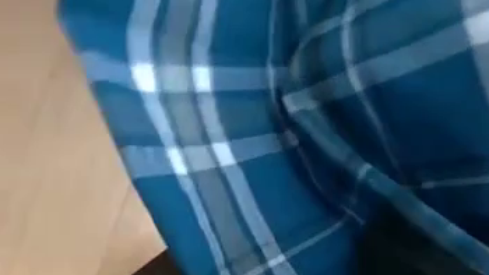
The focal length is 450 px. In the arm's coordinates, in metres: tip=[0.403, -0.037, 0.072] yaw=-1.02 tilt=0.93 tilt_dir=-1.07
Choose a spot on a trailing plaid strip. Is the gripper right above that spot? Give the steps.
Trailing plaid strip: pixel (301, 201)
Going straight down, the gripper lands at: (286, 251)
Gap right in the image ≈ 0.000 m
Gap up in the image ≈ 0.014 m
Image right, in the arm's axes = (cos(yaw), sin(yaw)) = (cos(-1.02), sin(-1.02)) = (0.523, -0.852)
Image up, in the arm's axes = (-sin(yaw), cos(yaw)) = (0.852, 0.523)
Move = gap right * image right + gap up * image up = 0.000 * (0.523, -0.852) + 0.014 * (0.852, 0.523) = (0.012, 0.007) m
Target = tip + move = (0.403, -0.037) + (0.012, 0.007) = (0.415, -0.030) m
Length of the move = sqrt(0.012^2 + 0.007^2) = 0.014 m
Lined up (within 0.02 m)? 0.014 < 0.02, so yes
